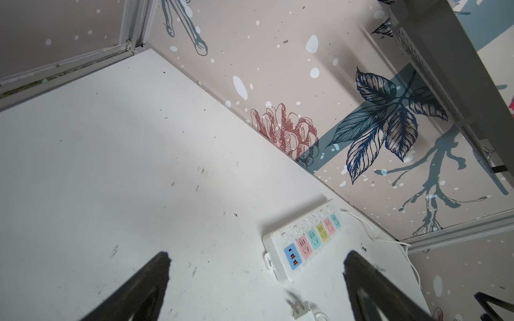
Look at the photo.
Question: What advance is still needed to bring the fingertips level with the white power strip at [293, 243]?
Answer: 17.9 cm

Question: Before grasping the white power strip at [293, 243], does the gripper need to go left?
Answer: nope

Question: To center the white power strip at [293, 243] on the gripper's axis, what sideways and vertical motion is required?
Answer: right by 7.6 cm; down by 20.9 cm

